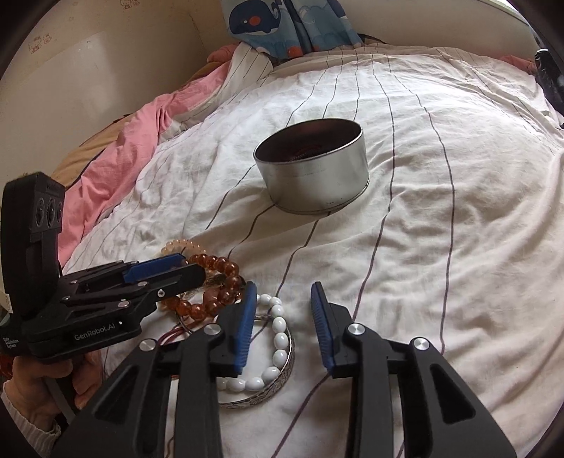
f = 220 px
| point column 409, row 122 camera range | 21.1 cm |
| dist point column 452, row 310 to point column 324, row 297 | 7.5 cm |
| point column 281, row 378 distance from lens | 9.4 cm |
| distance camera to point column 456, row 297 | 9.1 cm |
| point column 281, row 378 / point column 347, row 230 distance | 10.8 cm |
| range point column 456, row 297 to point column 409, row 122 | 22.4 cm |
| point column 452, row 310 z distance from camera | 8.7 cm |
